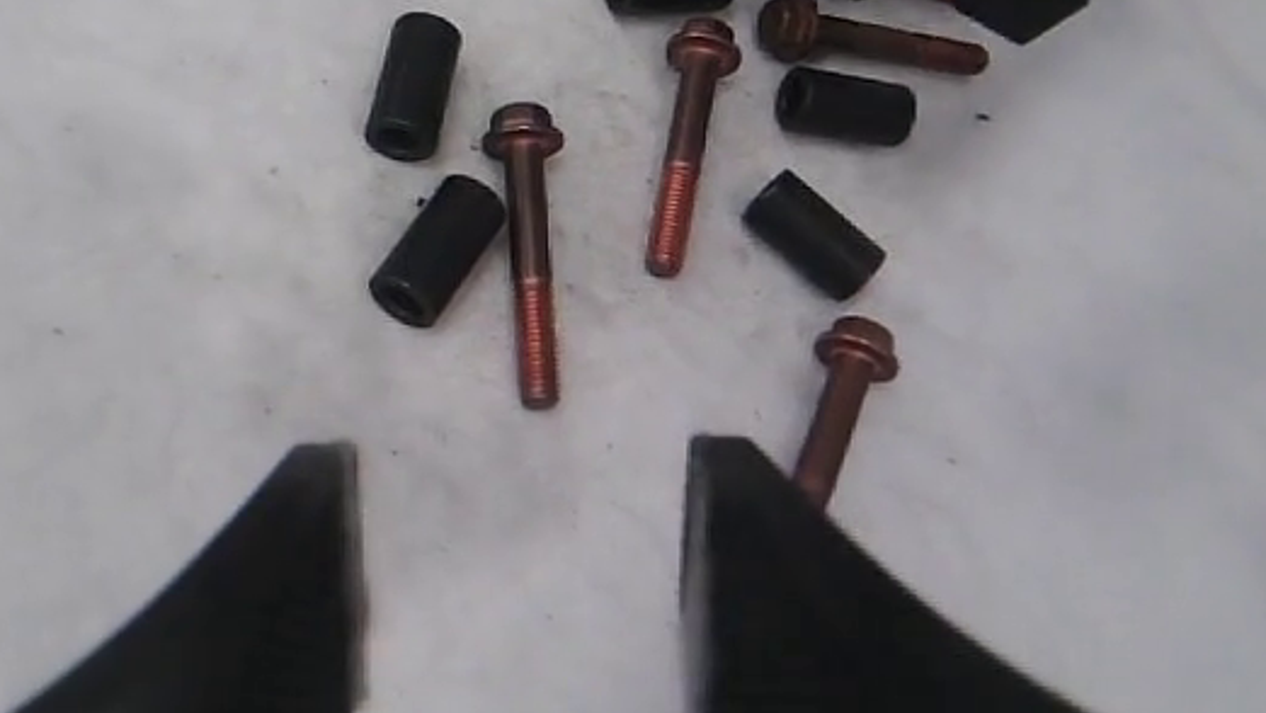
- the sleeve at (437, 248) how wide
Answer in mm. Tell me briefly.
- The sleeve at (437, 248) is roughly 18 mm across.
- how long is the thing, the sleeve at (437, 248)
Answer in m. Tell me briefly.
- The object referred to as the sleeve at (437, 248) is roughly 0.037 m long.
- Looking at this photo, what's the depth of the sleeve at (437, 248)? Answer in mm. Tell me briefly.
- The sleeve at (437, 248) is at a depth of 265 mm.
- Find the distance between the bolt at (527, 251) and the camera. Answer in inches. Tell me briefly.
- In camera coordinates, the bolt at (527, 251) has a depth of 10.9 in.
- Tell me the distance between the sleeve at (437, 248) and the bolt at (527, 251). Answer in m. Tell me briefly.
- Going straight from the sleeve at (437, 248) to the bolt at (527, 251) covers 0.023 m.
